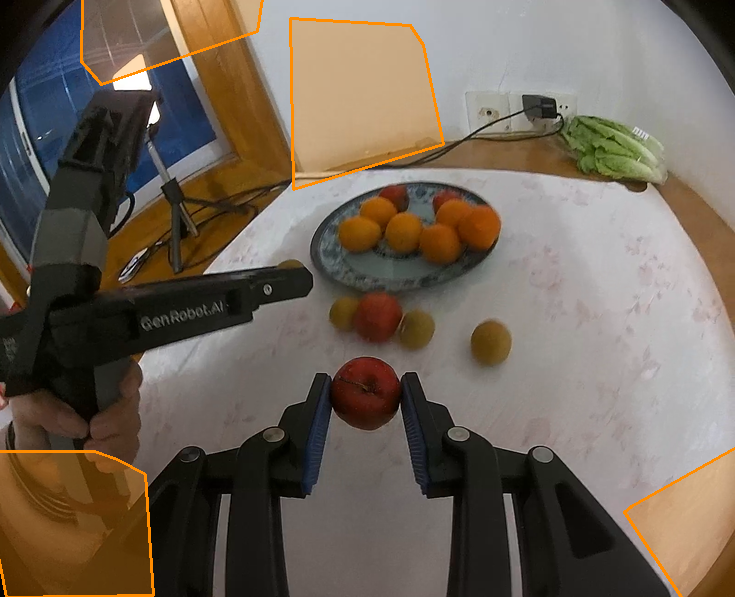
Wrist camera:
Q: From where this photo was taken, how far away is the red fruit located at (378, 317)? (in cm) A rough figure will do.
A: 18 cm
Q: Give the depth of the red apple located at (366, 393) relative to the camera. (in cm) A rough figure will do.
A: 10 cm
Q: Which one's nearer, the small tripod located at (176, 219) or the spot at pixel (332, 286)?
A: The spot at pixel (332, 286)
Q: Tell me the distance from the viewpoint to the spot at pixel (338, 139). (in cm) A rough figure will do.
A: 45 cm
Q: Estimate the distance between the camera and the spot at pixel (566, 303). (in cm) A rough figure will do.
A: 17 cm
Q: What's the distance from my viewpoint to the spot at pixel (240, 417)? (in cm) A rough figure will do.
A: 18 cm
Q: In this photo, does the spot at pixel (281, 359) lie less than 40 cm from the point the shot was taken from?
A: Yes
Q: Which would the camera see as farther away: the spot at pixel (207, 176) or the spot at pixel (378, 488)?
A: The spot at pixel (207, 176)
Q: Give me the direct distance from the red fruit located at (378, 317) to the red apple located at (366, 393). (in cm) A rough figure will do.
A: 8 cm
